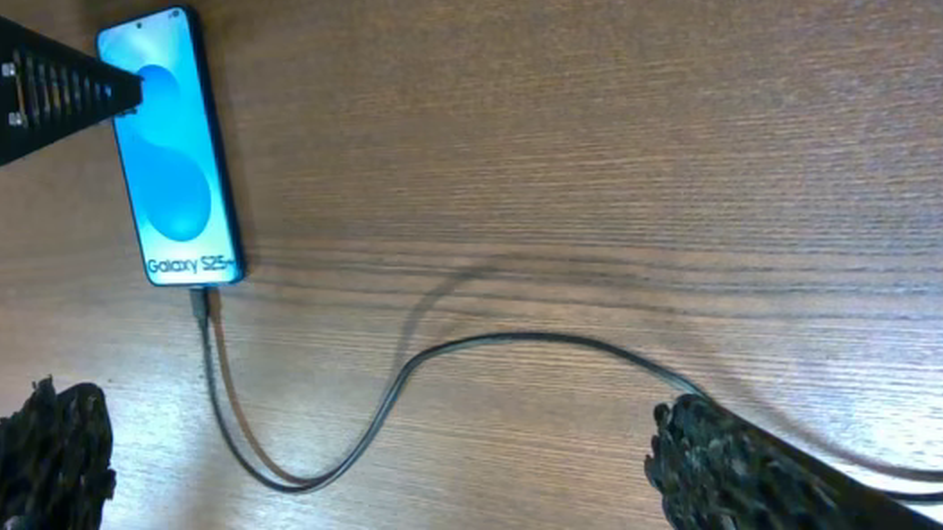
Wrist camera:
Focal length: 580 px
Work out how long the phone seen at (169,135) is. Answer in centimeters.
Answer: 15.7
